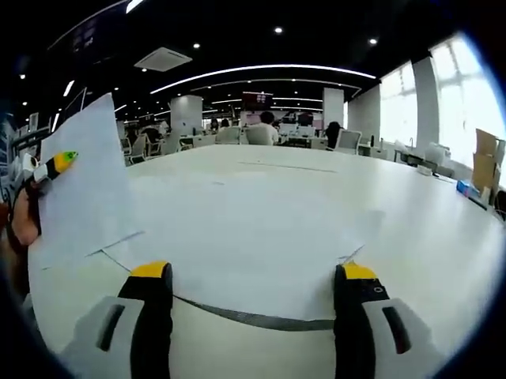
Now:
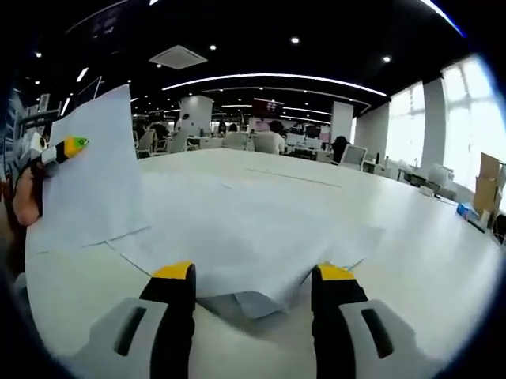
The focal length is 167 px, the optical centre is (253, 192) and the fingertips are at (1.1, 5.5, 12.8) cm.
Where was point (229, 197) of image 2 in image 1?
[222, 193]
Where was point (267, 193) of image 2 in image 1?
[261, 186]
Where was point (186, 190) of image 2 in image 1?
[177, 191]
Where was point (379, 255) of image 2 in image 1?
[380, 240]
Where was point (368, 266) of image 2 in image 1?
[370, 253]
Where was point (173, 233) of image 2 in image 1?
[165, 235]
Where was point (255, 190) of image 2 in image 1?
[248, 184]
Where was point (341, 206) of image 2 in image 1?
[338, 192]
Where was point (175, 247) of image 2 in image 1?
[167, 249]
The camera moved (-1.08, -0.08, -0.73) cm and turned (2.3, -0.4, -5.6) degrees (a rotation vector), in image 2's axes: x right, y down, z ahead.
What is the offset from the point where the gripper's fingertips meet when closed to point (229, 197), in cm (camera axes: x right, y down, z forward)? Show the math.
Same point in image 1: (222, 193)
Lens distortion: small
Without the rotation = (222, 193) rotated by (-2.3, 0.4, 5.6) degrees = (223, 197)
Shift in x = 223 - 229 = -6 px, too small to triangulate
Depth by eye: about 28.5 cm
Right of the camera = (x - centre x) * depth / focal length = (229 - 253) * 28.5 / 167 = -4.1 cm
Down from the camera = (y - centre y) * depth / focal length = (197 - 192) * 28.5 / 167 = 0.9 cm
From the fingertips = (right, down, depth) - fingertips = (-4.1, 0.9, 28.5) - (1.1, 5.5, 12.8) = (-5.2, -4.6, 15.7) cm
If I closed now, would that point be between the fingertips? no
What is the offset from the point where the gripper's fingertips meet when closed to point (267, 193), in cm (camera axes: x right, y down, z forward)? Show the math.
Same point in image 1: (261, 186)
Lens distortion: small
Without the rotation = (261, 186) rotated by (-2.3, 0.4, 5.6) degrees = (262, 194)
Shift in x = 262 - 267 = -5 px, too small to triangulate
Depth by eye: about 32.2 cm
Right of the camera = (x - centre x) * depth / focal length = (267 - 253) * 32.2 / 167 = 2.7 cm
Down from the camera = (y - centre y) * depth / focal length = (193 - 192) * 32.2 / 167 = 0.2 cm
From the fingertips = (right, down, depth) - fingertips = (2.7, 0.2, 32.2) - (1.1, 5.5, 12.8) = (1.6, -5.3, 19.4) cm
If I closed now, would that point be between the fingertips? no
